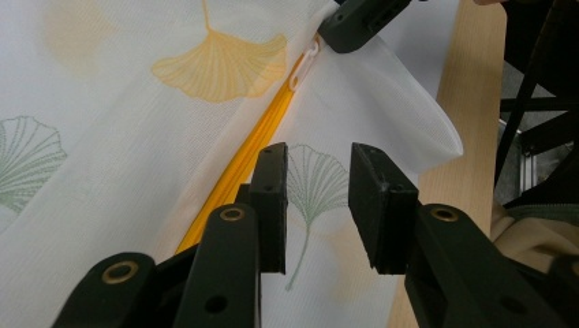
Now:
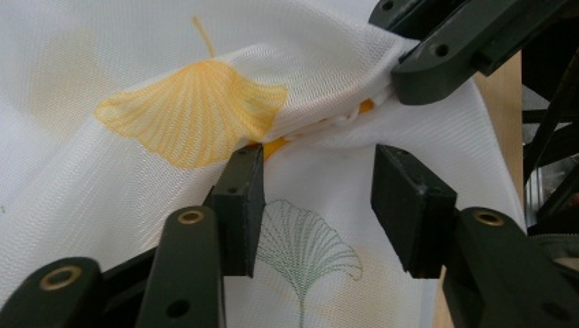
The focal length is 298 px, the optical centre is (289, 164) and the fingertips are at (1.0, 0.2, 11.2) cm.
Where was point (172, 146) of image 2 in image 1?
[207, 91]
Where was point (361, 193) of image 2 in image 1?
[347, 134]
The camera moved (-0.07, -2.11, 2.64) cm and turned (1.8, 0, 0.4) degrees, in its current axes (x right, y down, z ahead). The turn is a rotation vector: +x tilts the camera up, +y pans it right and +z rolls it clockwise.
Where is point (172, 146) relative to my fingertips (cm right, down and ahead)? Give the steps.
Same point in image 1: (207, 91)
Lens distortion: small
With the camera's turn undone = (207, 91) rotated by (-1.8, 0, -0.4) degrees = (207, 101)
Disparity in y = 101 - 146 = -45 px
Pixels from centre = 101 - 164 = -63 px
Depth = (focal length * move down - pixels from centre * move ahead) / disparity = (298 * (-2.11) - (-63) * 2.64) / (-45) = (-628.78 - (-166.32)) / (-45) = -462.46 / (-45) = 10.3 cm
Right of the camera = (x - centre x) * depth / focal length = (172 - 289) * 10.3 / 298 = -4.0 cm
Down from the camera = (y - centre y) * depth / focal length = (146 - 164) * 10.3 / 298 = -0.6 cm
Offset = (right, down, depth) - fingertips = (-4.0, -0.6, 10.3) - (1.0, 0.2, 11.2) = (-5.0, -0.8, -0.9) cm
Between the fingers? no
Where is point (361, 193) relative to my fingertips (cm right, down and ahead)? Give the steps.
Same point in image 1: (347, 134)
Lens distortion: small
With the camera's turn undone = (347, 134) rotated by (-1.8, 0, -0.4) degrees = (347, 143)
Disparity in y = 143 - 193 = -50 px
Pixels from centre = 143 - 164 = -21 px
Depth = (focal length * move down - pixels from centre * move ahead) / disparity = (298 * (-2.11) - (-21) * 2.64) / (-50) = (-628.78 - (-55.44)) / (-50) = -573.34 / (-50) = 11.5 cm
Right of the camera = (x - centre x) * depth / focal length = (361 - 289) * 11.5 / 298 = 2.8 cm
Down from the camera = (y - centre y) * depth / focal length = (193 - 164) * 11.5 / 298 = 1.1 cm
Offset = (right, down, depth) - fingertips = (2.8, 1.1, 11.5) - (1.0, 0.2, 11.2) = (1.8, 0.9, 0.3) cm
Between the fingers? yes
